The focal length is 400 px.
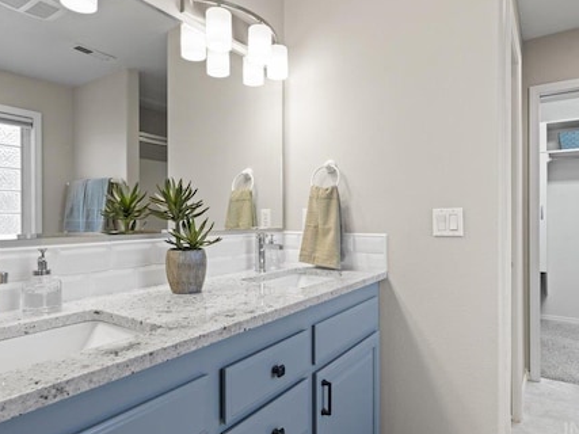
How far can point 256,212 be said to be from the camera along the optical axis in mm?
2027

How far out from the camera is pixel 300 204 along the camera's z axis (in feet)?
6.93

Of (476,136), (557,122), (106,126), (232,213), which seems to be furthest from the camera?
(557,122)

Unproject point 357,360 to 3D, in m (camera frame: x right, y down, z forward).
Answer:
(0.27, 0.56, 1.59)

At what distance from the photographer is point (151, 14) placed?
1520mm

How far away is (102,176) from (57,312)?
1.47 feet

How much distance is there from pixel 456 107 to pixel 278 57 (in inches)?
36.0

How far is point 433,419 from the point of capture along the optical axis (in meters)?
1.69

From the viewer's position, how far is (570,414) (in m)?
2.34

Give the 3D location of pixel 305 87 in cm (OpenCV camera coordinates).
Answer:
(9, -68, 210)

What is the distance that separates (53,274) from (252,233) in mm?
945

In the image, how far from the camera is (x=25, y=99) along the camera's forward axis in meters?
1.16

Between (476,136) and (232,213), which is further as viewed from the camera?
(232,213)

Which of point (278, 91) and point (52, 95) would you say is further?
point (278, 91)

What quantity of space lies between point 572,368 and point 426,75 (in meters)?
2.69

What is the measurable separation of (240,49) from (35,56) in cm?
98

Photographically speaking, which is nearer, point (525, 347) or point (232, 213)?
point (232, 213)

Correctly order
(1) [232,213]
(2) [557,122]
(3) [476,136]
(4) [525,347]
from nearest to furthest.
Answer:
1. (3) [476,136]
2. (1) [232,213]
3. (4) [525,347]
4. (2) [557,122]

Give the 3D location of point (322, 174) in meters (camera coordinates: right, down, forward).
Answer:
(0.17, -0.22, 2.04)

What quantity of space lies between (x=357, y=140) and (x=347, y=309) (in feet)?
2.67

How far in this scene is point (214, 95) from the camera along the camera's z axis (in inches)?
72.4

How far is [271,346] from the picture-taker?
113 centimetres

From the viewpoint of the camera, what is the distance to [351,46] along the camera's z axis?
194cm
